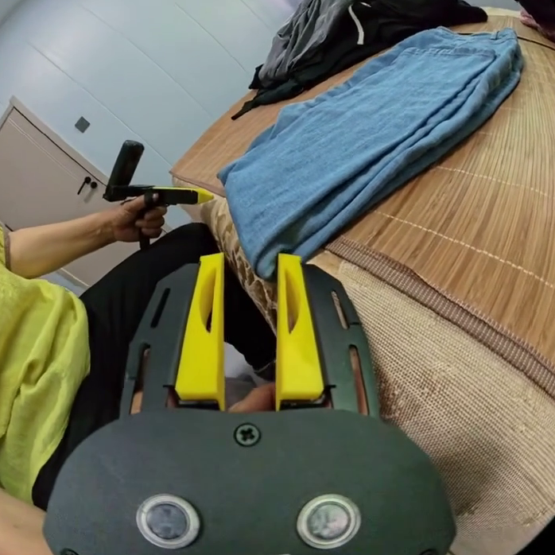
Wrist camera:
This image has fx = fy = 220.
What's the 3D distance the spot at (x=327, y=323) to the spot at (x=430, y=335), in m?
Around 0.054 m.
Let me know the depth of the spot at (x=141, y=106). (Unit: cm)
107.9 cm.
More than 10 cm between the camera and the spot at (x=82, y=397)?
yes
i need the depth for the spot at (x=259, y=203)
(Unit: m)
0.204 m from the camera.
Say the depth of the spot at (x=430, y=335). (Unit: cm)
Its depth is about 8.9 cm.
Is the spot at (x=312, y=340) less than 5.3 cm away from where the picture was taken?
no
